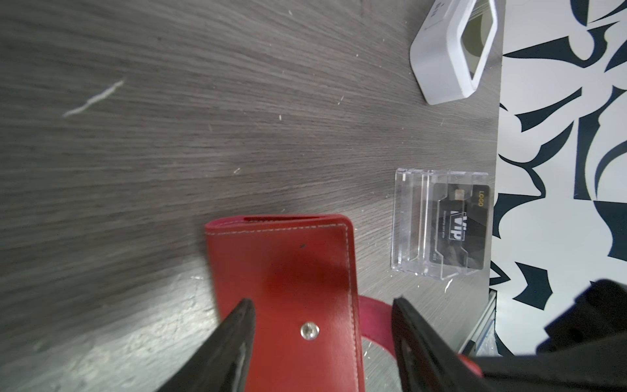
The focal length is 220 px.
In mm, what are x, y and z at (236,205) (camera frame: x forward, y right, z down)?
(123, -45, 7)

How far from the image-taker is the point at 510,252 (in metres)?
0.572

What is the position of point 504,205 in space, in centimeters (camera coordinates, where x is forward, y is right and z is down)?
(56.9, 48.9, 3.5)

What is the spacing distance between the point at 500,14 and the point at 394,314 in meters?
0.699

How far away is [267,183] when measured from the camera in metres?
0.135

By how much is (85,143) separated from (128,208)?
27 millimetres

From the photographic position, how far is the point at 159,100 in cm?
9.8

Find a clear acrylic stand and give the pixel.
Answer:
(407, 220)

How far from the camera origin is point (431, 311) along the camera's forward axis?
321 millimetres

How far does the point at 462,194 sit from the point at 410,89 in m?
0.120

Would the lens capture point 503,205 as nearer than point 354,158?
No

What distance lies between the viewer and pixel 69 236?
82mm

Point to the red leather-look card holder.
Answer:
(288,272)

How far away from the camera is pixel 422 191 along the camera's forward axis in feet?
0.778

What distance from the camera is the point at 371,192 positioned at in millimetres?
207

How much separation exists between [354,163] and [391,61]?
0.108 meters

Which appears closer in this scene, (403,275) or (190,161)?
(190,161)

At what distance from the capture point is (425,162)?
0.278m

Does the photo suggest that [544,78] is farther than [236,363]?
Yes
